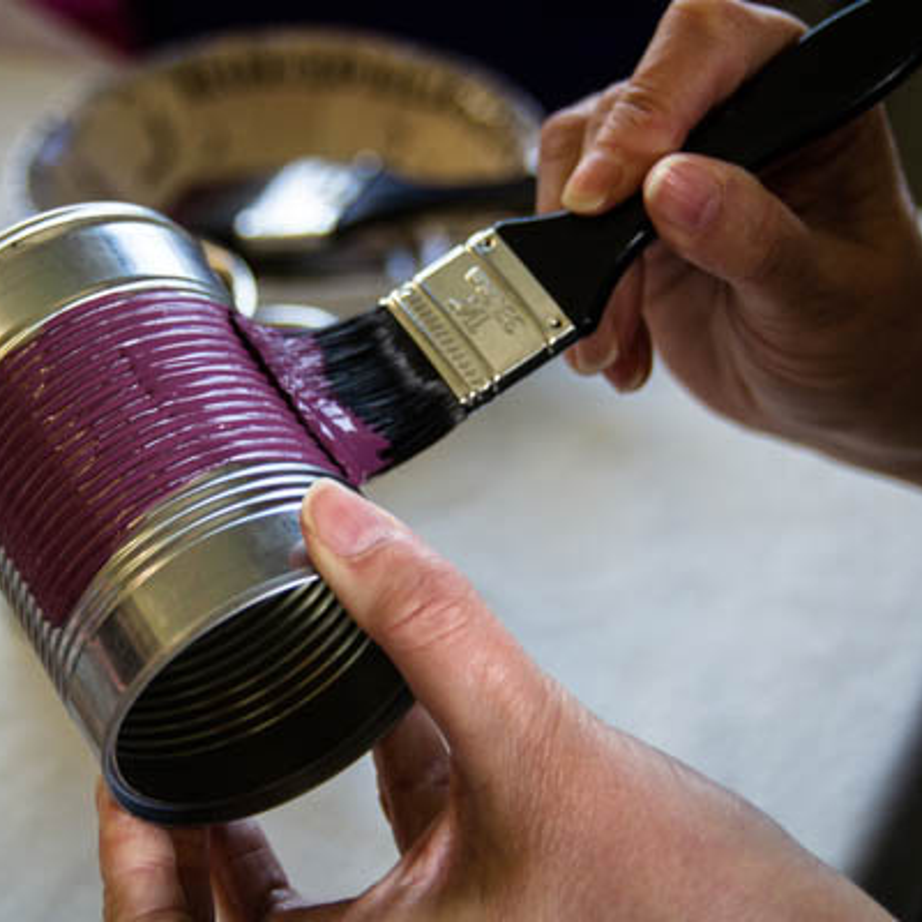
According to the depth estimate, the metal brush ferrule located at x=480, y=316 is 38.0 cm from the camera.
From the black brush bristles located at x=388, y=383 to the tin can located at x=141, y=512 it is 7.2 cm.
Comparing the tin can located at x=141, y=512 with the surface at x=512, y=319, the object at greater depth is the surface at x=512, y=319.
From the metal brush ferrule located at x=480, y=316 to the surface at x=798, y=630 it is 15.3 cm.
